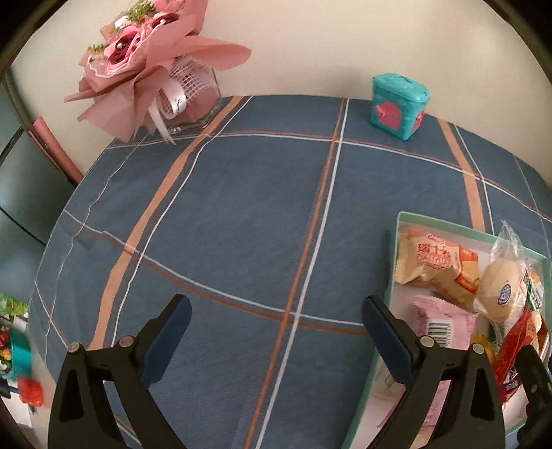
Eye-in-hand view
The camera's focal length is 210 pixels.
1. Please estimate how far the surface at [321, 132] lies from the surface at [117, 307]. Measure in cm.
Approximately 36.3 centimeters.
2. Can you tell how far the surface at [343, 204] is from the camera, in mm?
214 millimeters or so.
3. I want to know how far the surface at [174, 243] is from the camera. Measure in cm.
Somewhere near 22.7 centimeters.
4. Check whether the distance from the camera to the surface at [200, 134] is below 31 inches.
Yes
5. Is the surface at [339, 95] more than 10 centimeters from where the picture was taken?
Yes
